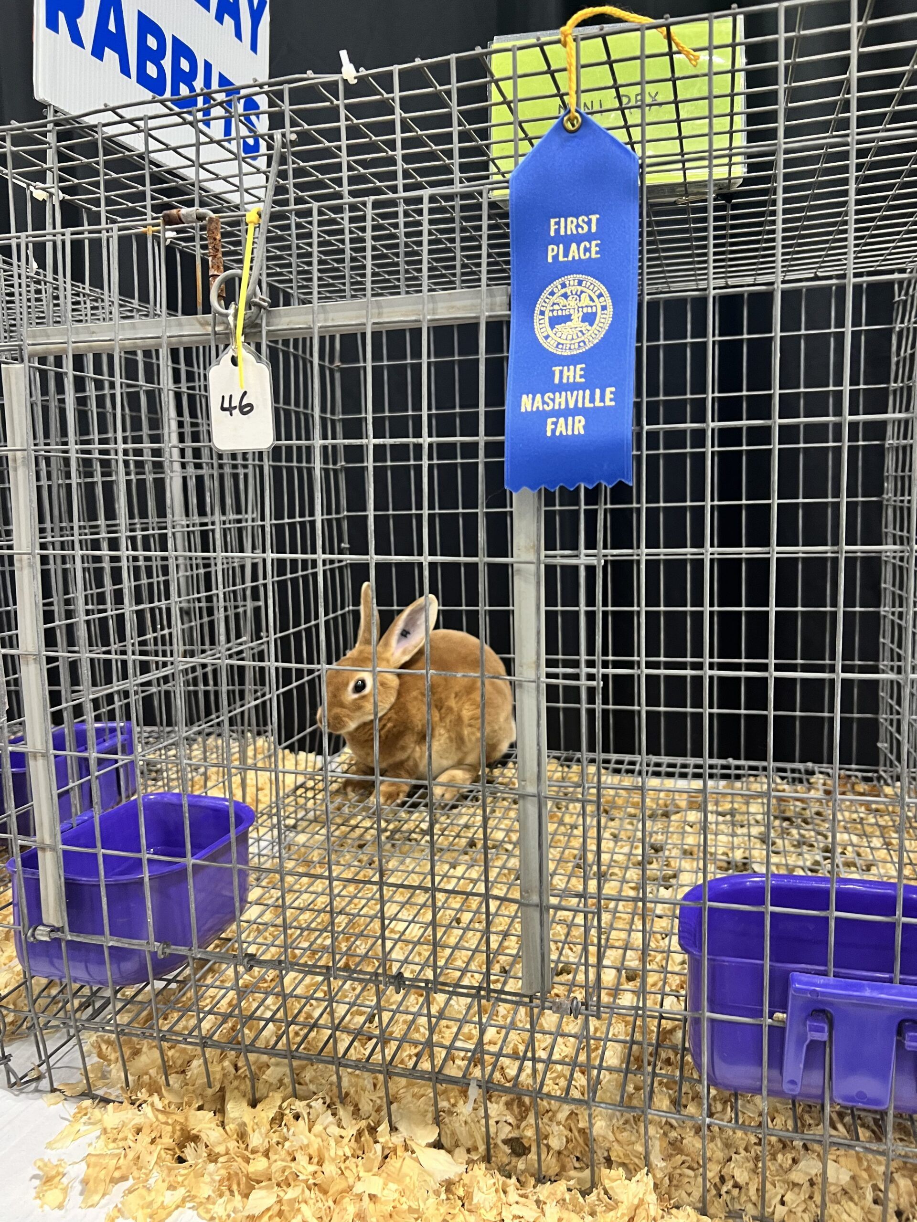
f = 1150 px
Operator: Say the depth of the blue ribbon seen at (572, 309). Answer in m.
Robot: 0.431 m
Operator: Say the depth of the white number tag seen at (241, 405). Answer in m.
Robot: 0.481 m
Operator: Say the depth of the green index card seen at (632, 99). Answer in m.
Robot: 0.602 m
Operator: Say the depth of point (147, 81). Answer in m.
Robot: 0.835 m
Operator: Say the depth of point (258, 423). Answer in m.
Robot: 0.479 m
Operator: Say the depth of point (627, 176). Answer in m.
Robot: 0.422 m
